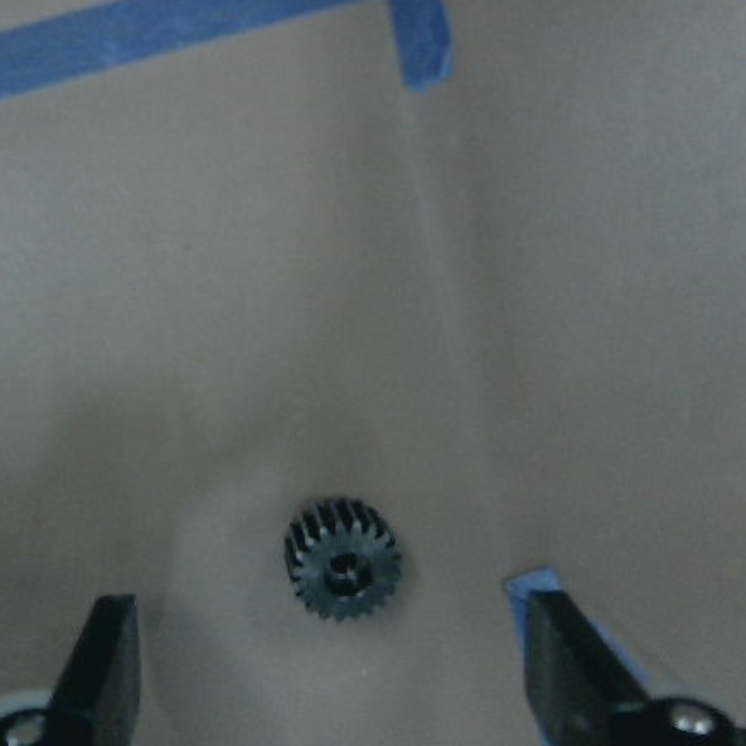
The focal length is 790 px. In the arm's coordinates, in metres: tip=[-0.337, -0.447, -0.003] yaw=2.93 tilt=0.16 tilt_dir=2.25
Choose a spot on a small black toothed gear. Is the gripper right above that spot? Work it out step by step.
Small black toothed gear: pixel (343, 559)
Going straight down, the gripper lands at: (328, 623)
Offset right in the picture ~ 0.003 m
Offset up in the picture ~ 0.013 m
Picture right, in the arm's axes = (cos(yaw), sin(yaw)) = (cos(2.93), sin(2.93)) = (-0.978, 0.210)
Picture up, in the arm's axes = (-sin(yaw), cos(yaw)) = (-0.210, -0.978)
Move = offset right * picture right + offset up * picture up = 0.003 * (-0.978, 0.210) + 0.013 * (-0.210, -0.978) = (-0.006, -0.012) m
Target = tip + move = (-0.337, -0.447) + (-0.006, -0.012) = (-0.343, -0.459) m
Distance to move = sqrt((-0.006)**2 + (-0.012)**2) = 0.013 m
Lined up (within 0.02 m)? 0.013 < 0.02, so yes
